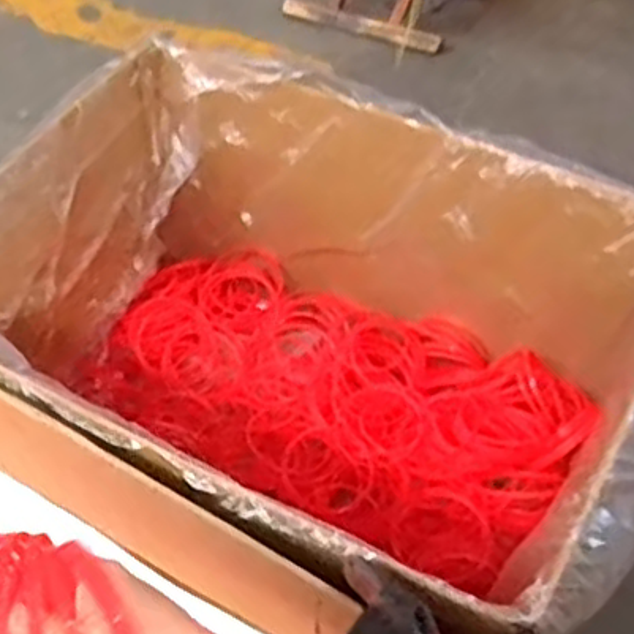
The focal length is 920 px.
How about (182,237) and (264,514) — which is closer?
(264,514)

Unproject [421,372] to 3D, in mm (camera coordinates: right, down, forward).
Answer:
(113, 61, 1014)

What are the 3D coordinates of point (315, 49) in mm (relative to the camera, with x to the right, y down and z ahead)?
(-5, -445, 1579)

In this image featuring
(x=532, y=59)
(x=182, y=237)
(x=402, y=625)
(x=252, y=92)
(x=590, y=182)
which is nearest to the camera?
(x=402, y=625)

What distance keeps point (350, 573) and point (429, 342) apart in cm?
47.7

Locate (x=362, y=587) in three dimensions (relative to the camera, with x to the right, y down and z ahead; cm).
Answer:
(2.8, 16.6, 56.1)

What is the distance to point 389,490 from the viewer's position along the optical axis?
2.992 ft

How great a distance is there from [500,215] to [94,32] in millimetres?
969

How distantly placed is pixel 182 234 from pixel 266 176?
0.517ft

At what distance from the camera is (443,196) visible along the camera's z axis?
0.92 m

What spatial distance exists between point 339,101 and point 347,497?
0.38 metres

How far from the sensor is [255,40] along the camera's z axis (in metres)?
1.55

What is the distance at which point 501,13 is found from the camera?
177.9cm

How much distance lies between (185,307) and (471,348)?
1.055 feet

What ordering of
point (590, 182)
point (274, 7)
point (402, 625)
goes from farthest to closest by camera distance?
point (274, 7) > point (590, 182) > point (402, 625)

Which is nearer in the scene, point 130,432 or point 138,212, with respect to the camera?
point 130,432

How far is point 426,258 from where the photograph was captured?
3.177 feet

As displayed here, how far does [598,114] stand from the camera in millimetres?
1427

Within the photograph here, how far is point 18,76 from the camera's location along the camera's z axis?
1.47 metres

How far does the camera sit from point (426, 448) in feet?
3.00

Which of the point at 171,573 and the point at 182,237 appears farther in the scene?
the point at 182,237

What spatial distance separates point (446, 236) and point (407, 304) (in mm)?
111

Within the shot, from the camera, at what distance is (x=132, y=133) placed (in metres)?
0.98
